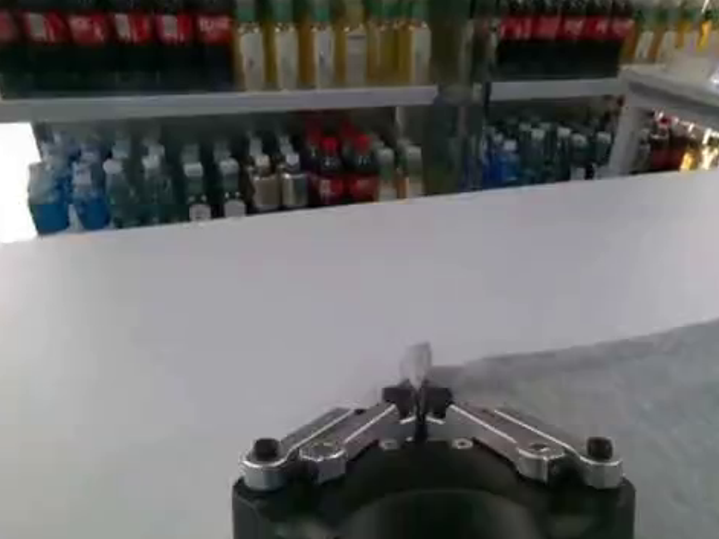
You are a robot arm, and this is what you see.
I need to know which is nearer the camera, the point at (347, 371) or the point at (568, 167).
Comparing the point at (347, 371) with the point at (568, 167), the nearer to the camera is the point at (347, 371).
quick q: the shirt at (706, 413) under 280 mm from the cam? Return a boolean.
true
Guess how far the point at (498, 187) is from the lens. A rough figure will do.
Along the camera's viewing axis, the point at (498, 187) is 1289 mm out.
